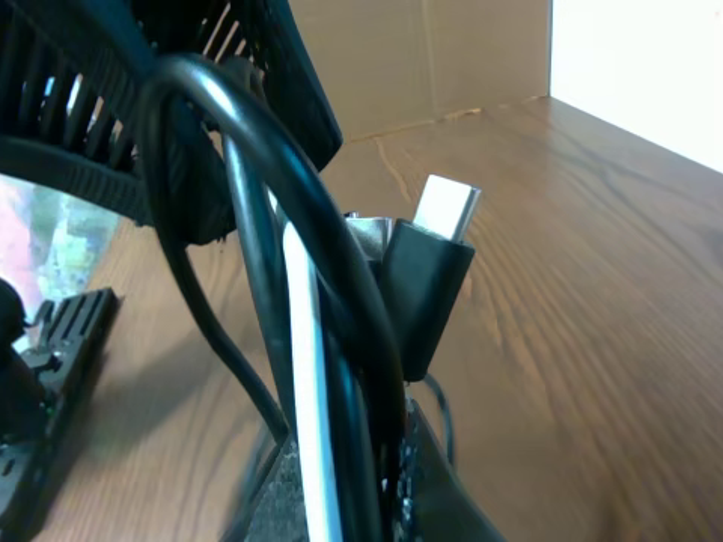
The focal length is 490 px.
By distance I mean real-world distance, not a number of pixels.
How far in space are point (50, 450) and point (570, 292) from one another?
0.471 metres

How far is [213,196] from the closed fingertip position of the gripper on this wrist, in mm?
57

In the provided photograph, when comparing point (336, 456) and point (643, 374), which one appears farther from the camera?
point (643, 374)

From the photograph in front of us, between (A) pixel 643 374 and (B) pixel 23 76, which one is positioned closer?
(B) pixel 23 76

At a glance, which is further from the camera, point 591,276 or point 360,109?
point 360,109

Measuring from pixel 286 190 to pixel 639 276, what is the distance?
18.64 inches

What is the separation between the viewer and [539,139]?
29.99 inches

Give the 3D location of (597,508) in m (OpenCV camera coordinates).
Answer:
(0.140, 0.141, 0.294)

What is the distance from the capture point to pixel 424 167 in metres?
0.750

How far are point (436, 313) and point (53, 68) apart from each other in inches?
3.27

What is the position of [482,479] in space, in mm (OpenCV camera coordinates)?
(79, 136, 321)

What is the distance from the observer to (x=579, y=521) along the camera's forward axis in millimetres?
289

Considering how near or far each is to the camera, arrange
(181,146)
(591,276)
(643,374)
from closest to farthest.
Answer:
(181,146)
(643,374)
(591,276)

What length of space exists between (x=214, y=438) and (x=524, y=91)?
814 millimetres

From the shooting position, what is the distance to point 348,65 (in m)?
0.836

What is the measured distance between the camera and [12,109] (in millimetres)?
91

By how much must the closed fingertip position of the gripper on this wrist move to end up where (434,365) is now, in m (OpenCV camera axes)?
(0.064, 0.044, 0.317)

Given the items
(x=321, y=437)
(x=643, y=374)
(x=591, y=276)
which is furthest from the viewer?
(x=591, y=276)

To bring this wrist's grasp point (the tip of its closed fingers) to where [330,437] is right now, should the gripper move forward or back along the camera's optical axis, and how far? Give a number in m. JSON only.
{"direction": "back", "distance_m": 0.025}

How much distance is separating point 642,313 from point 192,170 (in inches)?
16.71

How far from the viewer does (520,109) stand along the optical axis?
0.888 meters

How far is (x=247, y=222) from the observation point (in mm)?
78

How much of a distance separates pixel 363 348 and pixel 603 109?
2.751 ft

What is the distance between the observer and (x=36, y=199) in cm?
86.5

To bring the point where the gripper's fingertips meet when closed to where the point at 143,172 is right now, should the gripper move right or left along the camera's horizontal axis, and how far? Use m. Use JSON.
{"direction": "left", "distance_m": 0.039}

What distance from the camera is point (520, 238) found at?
21.37 inches

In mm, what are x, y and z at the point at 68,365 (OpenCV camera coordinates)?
(-278, 89, 454)
